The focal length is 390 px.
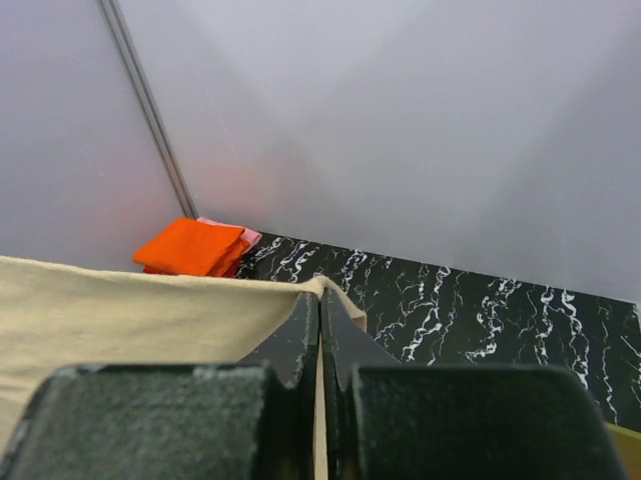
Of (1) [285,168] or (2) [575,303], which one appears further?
(1) [285,168]

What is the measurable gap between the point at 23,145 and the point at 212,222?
1.536ft

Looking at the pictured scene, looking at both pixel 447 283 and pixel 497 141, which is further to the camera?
pixel 447 283

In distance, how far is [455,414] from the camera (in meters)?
0.032

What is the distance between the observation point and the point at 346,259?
3.274ft

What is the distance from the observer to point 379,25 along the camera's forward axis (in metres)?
0.662

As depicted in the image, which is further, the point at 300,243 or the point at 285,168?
the point at 300,243

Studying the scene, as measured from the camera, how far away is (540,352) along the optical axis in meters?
0.719

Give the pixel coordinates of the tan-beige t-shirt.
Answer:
(131, 305)

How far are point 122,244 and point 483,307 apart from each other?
2.937ft

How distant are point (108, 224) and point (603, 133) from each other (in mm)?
1055

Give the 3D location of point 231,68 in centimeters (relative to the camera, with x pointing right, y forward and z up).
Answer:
(-19.9, 83.7, 37.8)

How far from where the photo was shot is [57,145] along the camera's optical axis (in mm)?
831

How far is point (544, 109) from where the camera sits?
2.073ft

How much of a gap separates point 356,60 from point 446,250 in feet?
1.499

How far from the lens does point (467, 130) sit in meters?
0.708

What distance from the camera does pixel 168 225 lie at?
3.773 feet

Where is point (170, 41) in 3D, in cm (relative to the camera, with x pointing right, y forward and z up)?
(-34.0, 85.9, 44.9)
